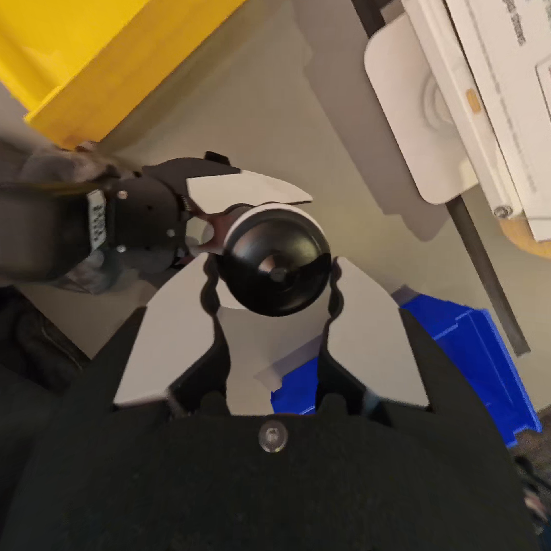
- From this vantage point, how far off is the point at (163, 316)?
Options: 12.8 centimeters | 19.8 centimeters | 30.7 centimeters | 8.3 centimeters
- 8.3 centimeters
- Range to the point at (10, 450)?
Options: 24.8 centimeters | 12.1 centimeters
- 24.8 centimeters
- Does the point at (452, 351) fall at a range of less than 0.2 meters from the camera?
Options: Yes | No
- No
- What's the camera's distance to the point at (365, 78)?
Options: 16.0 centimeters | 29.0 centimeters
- 29.0 centimeters
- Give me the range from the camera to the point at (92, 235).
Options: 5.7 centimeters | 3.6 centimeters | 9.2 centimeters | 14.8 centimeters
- 14.8 centimeters
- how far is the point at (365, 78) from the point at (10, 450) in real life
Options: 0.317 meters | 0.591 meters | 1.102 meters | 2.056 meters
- 0.591 meters
